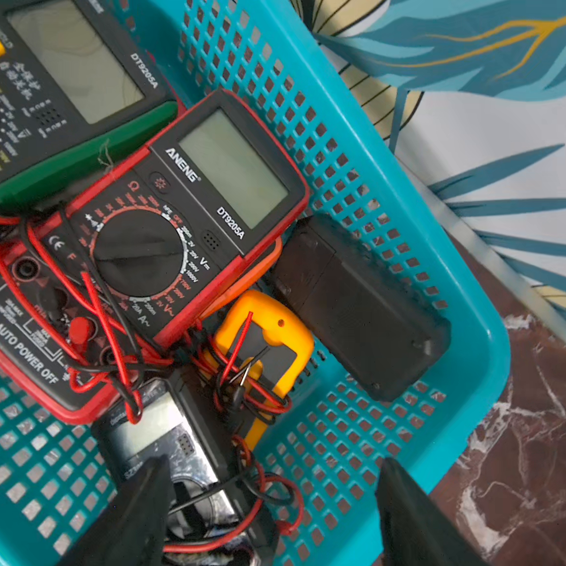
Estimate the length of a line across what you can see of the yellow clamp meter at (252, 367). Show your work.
Physical span ≈ 6.0 cm
Edge pixels: (214, 345), (290, 389)
Span in pixels = √((290 - 214)² + (389 - 345)²) = 88 px
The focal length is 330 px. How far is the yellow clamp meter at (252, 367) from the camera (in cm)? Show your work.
Distance = focal length × physical span / span in pixels = 330 × 6.0 / 88 = 22.5 cm
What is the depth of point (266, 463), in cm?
24.6
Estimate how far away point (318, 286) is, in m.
0.223
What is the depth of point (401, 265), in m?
0.221
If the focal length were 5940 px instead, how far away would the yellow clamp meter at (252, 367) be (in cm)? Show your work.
Distance = focal length × physical span / span in pixels = 5940 × 6.0 / 88 = 405.0 cm
